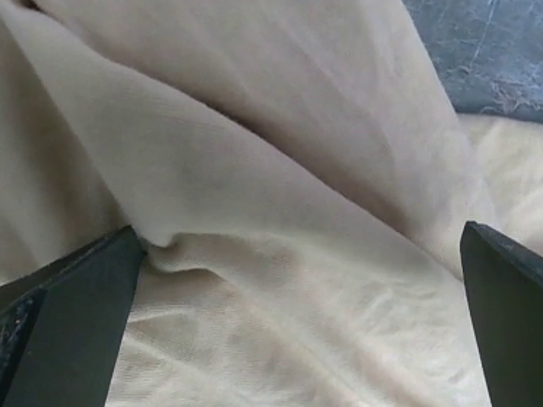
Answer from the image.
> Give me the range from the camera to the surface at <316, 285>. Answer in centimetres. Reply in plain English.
The surface at <316, 285> is at a depth of 17.1cm.
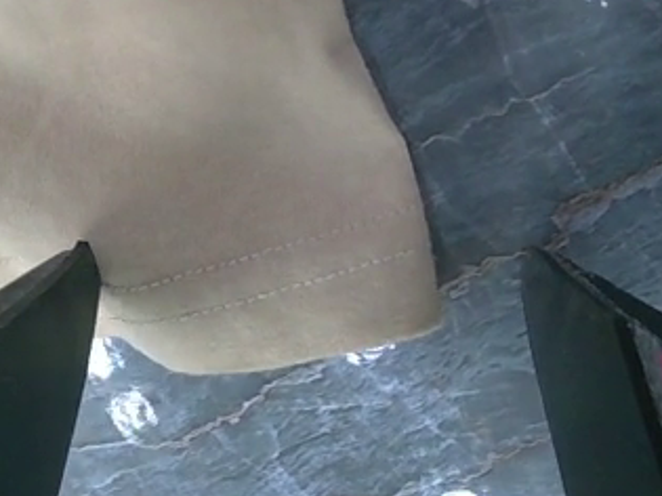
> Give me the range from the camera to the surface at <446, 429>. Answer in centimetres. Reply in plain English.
The surface at <446, 429> is at a depth of 17.5cm.
